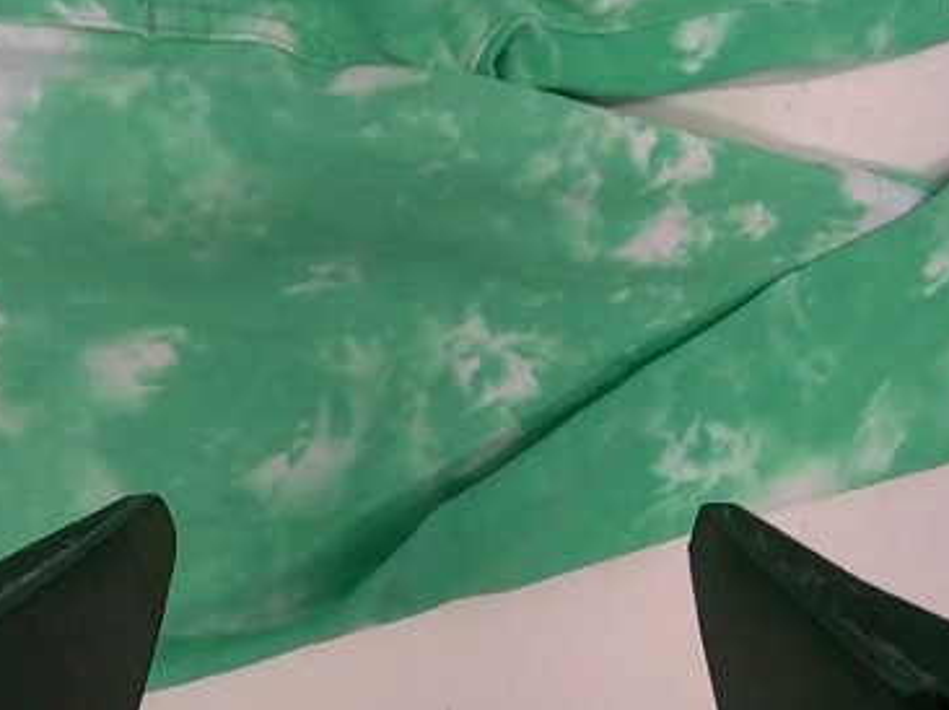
Does the cloth at (x=120, y=141) lie left or right of the jaws? Tell me briefly. Measured against the claw, the cloth at (x=120, y=141) lies left.
How far is the cloth at (x=120, y=141) in front of your fingers, counting only the direction they point? Answer in cm. Answer in a sentence. Moving straight along its axis, the tool tip reaches the level of the cloth at (x=120, y=141) after 13.8 cm.
